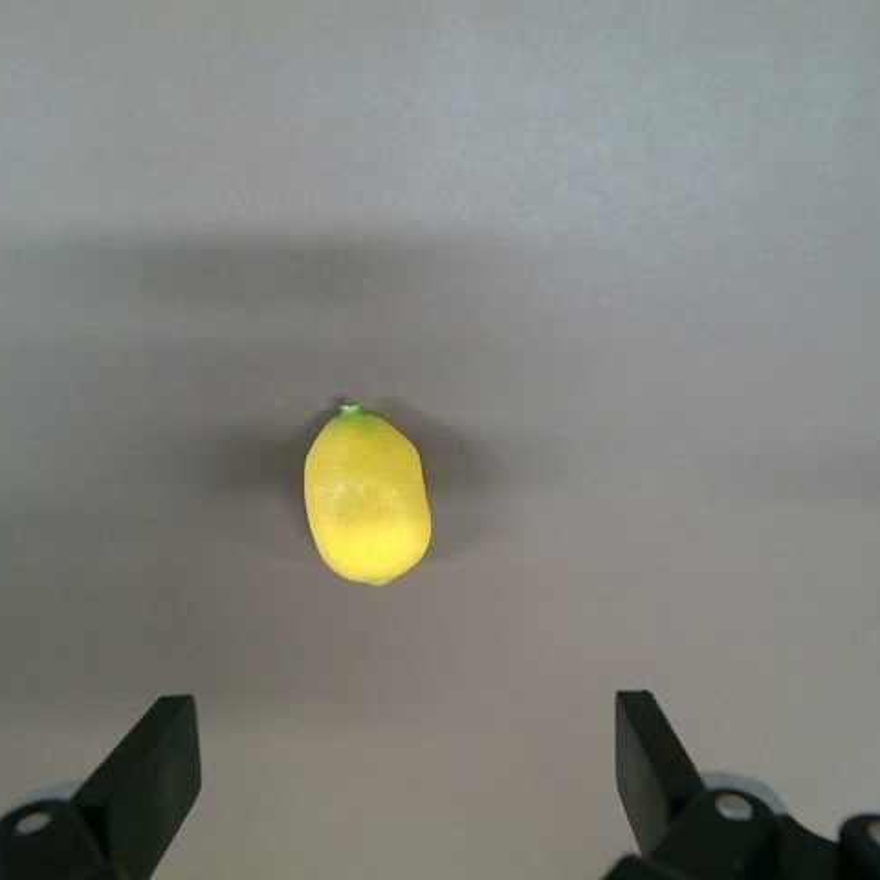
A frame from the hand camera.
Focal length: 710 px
the lemon measured width (inches):
2.3
the lemon depth (inches):
13.1
longest extent of the lemon (inches):
3.6
